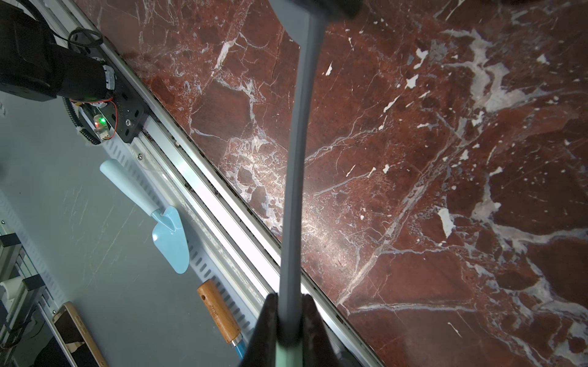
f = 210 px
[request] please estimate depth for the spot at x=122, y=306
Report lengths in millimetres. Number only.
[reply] 387
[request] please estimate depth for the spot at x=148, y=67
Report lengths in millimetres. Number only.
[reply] 314
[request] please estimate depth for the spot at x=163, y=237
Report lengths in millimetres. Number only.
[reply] 315
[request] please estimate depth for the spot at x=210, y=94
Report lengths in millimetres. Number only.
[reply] 282
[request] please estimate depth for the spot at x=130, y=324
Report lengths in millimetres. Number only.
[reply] 384
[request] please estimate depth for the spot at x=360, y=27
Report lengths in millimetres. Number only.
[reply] 213
